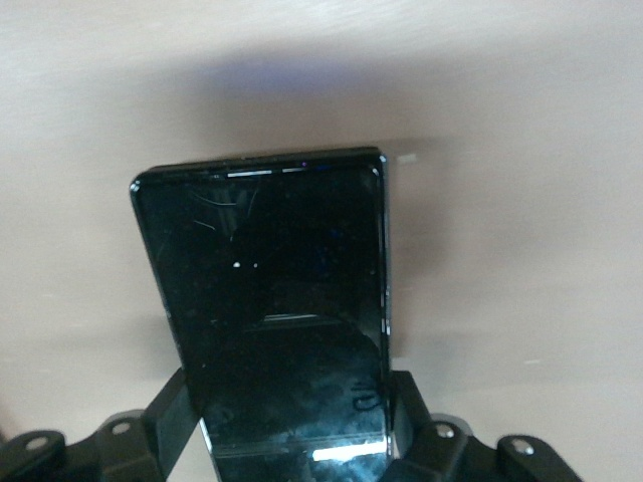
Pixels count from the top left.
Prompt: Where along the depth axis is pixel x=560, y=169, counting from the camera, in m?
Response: 0.119m.

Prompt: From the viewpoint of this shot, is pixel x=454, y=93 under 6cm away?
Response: No.

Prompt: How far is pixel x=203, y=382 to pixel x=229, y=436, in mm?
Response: 27mm.

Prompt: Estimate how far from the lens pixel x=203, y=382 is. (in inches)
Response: 5.2in.

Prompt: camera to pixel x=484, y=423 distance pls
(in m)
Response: 0.167m.

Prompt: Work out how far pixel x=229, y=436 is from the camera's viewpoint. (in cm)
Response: 14.3cm.

